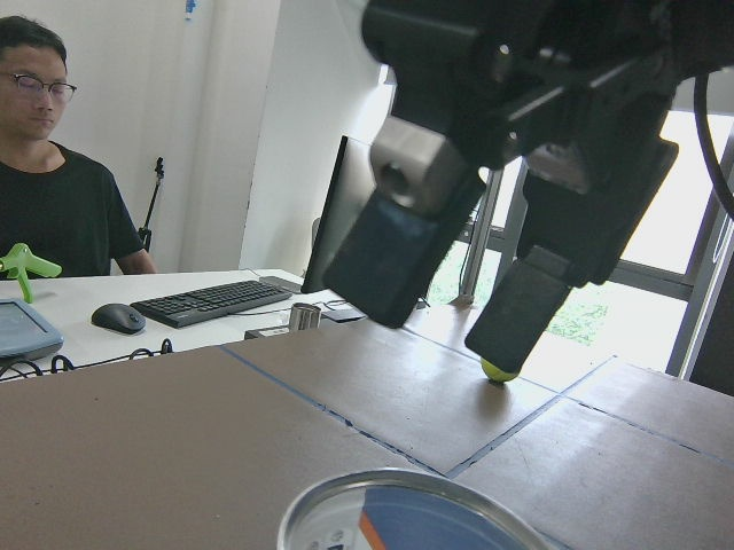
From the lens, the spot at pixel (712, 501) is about 0.628 m away.
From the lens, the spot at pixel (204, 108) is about 2.530 m away.
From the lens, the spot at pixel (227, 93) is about 2.454 m away.
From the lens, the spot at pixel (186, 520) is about 0.427 m away.
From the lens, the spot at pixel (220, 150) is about 2.500 m away.
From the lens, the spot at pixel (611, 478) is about 0.636 m away.
